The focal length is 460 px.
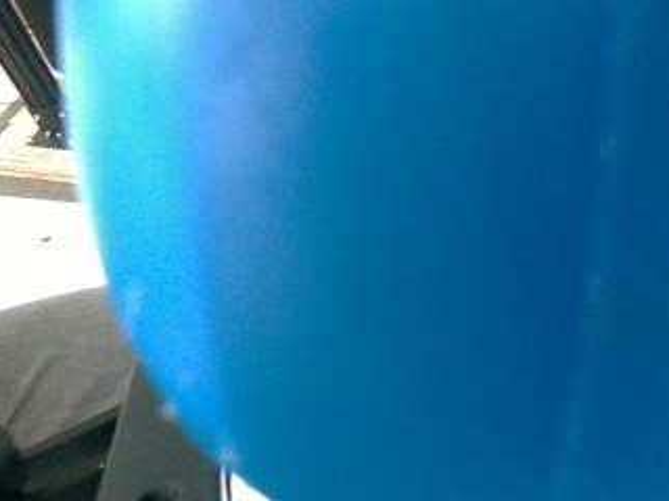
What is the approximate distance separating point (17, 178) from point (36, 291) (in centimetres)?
48.2

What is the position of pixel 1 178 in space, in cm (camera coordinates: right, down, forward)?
(-99.4, -21.7, 144.4)

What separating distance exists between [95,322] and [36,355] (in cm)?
4.7

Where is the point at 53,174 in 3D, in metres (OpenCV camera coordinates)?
(-0.846, -0.231, 1.444)

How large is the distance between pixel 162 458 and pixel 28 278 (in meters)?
1.343

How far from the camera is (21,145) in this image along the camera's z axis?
154.0 cm

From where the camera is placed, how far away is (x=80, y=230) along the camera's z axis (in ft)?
4.271

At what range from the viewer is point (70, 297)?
0.433m

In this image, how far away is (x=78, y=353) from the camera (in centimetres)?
39.4

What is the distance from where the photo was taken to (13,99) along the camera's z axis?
1.711 meters

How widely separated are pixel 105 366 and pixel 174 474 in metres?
0.377

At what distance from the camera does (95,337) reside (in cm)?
40.3

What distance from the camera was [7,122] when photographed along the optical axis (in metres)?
1.624

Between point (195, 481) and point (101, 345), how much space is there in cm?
38.6

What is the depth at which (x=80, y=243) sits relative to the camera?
1.270 meters

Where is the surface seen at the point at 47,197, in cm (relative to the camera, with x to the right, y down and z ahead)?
(-83.1, -15.5, 139.0)

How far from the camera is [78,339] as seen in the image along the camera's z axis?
15.76 inches
